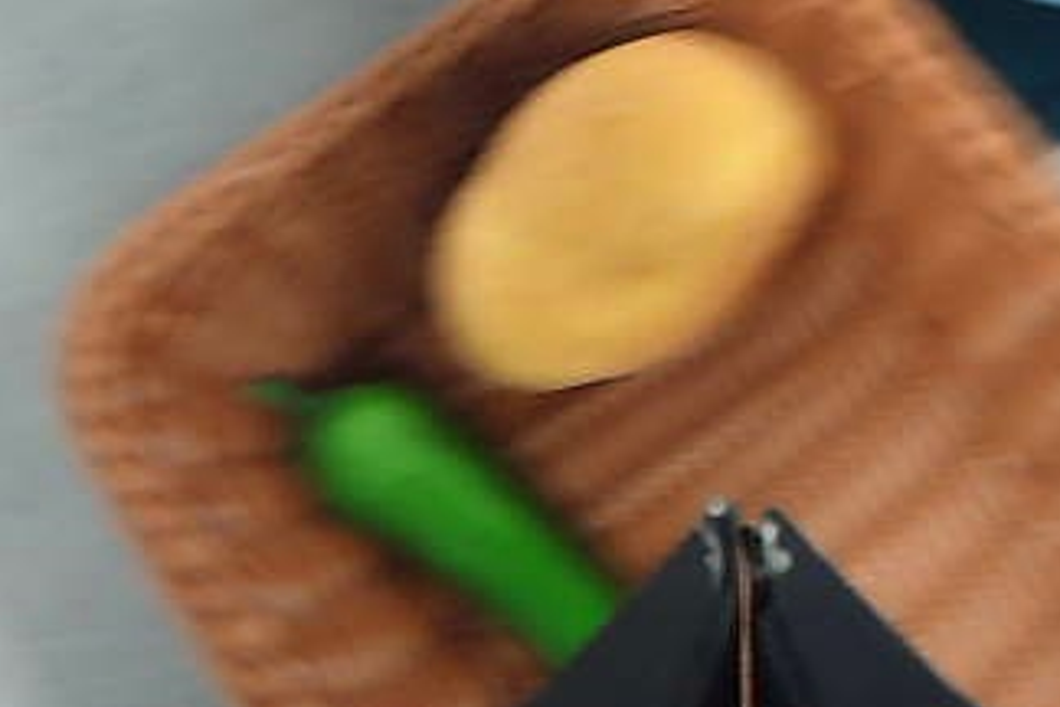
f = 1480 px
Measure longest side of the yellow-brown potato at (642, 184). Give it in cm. 9.5 centimetres
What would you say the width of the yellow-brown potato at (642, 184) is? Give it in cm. 6.4 centimetres
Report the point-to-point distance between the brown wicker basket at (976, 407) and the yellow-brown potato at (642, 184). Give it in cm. 10.0 centimetres
